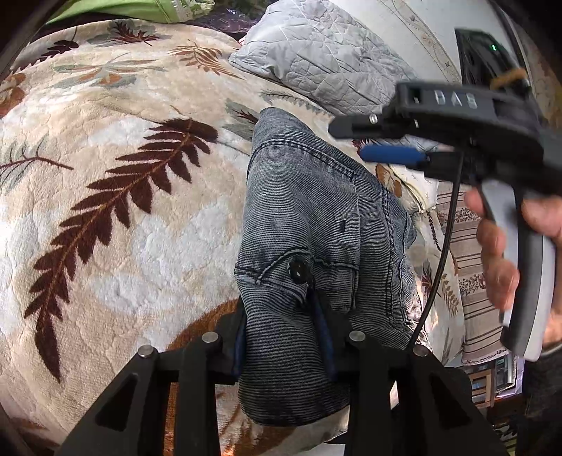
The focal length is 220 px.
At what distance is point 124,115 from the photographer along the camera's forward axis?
12.4cm

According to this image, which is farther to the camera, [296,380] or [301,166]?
[301,166]

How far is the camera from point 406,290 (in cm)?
16.9

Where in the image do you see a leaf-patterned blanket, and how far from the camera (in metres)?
(123, 175), 0.110 metres

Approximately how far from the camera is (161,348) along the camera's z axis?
87mm

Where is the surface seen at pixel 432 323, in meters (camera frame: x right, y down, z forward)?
(0.261, 0.141, 0.282)

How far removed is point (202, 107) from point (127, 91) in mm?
89

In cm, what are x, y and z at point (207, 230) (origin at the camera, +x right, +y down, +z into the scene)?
(-4.7, -0.7, 13.5)

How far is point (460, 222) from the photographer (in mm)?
571

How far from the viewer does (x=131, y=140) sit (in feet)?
0.402

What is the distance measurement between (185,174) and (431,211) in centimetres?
78.1

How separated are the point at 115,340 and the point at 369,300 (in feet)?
0.532

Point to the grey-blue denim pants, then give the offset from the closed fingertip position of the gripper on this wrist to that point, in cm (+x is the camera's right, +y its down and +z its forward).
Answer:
(309,225), offset (1.7, -4.5, -0.5)

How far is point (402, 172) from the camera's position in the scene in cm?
52.2

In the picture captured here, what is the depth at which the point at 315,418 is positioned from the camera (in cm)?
7.0

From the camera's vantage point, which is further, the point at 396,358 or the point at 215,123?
the point at 215,123

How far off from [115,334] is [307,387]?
3.69 inches

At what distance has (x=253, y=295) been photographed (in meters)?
0.101
